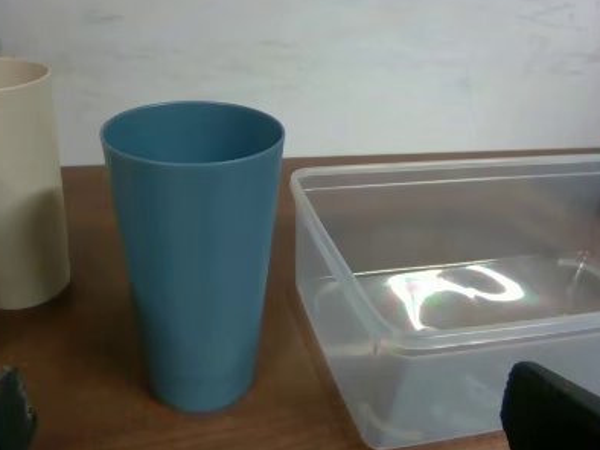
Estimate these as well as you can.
Do you know how far the fingertips are from the blue cup located at (191, 151)?
A: 31.3 cm B: 21.1 cm
Answer:
B
How far is it, along the gripper's heading, from the fingertips to the container located at (469, 270)?
A: 30.2 cm B: 64.2 cm
Answer:
A
What is the lateral distance, with direction, from the gripper tips to the container located at (469, 270)?
A: left 17.5 cm B: right 17.5 cm
Answer:
B
